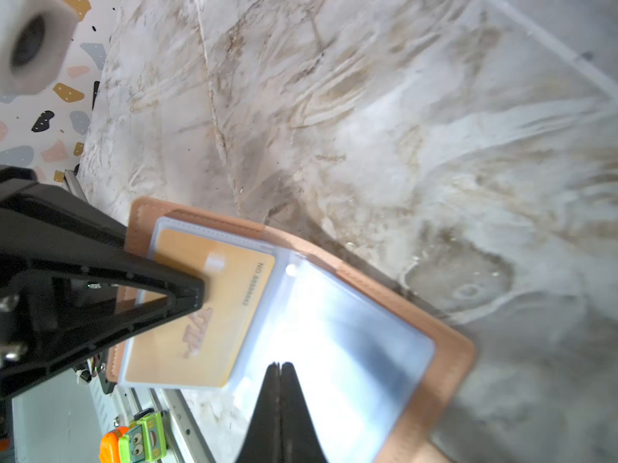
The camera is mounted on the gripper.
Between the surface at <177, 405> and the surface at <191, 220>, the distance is 6.8 inches.
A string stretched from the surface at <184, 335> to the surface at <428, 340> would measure 4.5 inches.
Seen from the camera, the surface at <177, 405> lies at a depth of 8.0 inches.
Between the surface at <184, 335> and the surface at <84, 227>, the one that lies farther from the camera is the surface at <184, 335>.
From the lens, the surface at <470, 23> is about 4.4 inches away.
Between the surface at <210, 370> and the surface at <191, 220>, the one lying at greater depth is the surface at <210, 370>.
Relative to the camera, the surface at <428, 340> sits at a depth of 4.2 inches.
